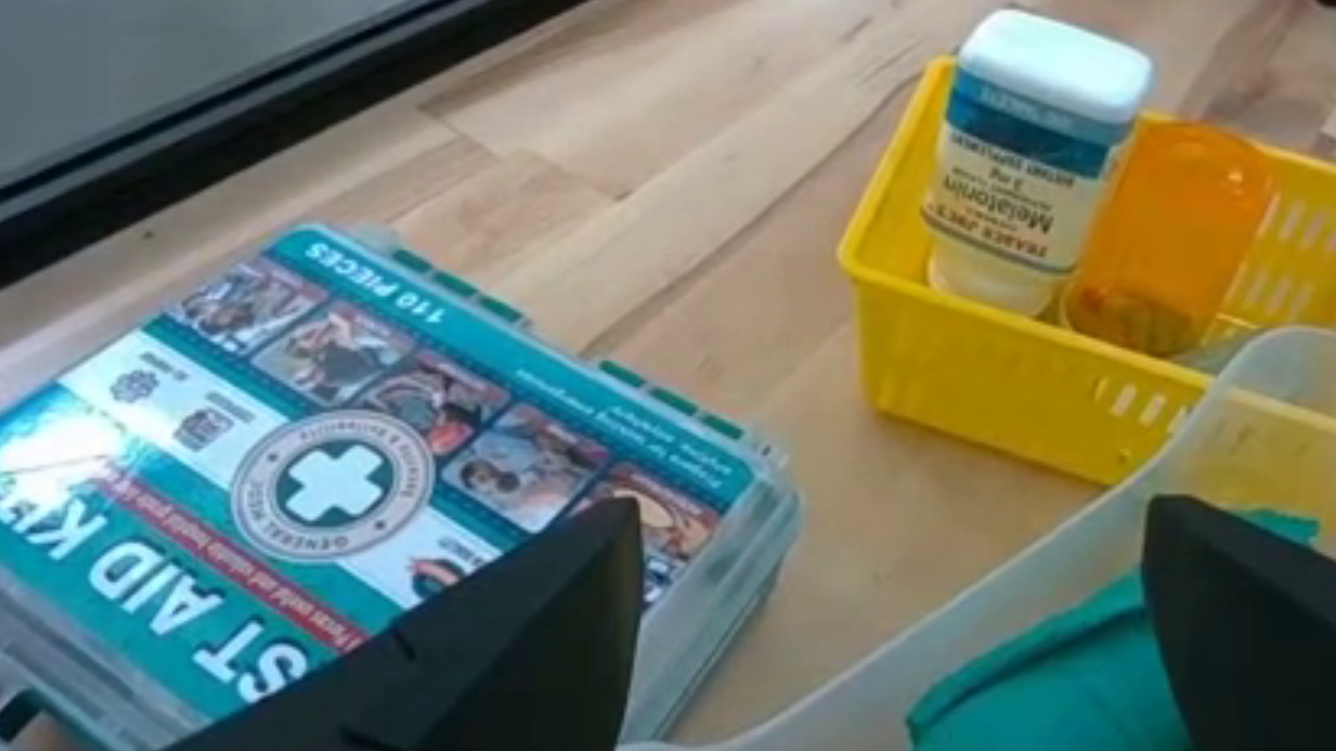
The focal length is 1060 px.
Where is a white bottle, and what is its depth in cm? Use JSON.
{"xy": [1051, 82], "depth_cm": 26.3}
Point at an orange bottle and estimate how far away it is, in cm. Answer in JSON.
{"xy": [1181, 212], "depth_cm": 29.6}
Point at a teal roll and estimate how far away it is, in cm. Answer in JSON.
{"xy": [1051, 749], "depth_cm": 19.8}
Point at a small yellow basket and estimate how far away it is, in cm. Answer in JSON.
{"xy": [973, 372], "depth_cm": 26.2}
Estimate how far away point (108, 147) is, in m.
0.306
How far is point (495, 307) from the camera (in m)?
0.237
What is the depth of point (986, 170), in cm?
28.0
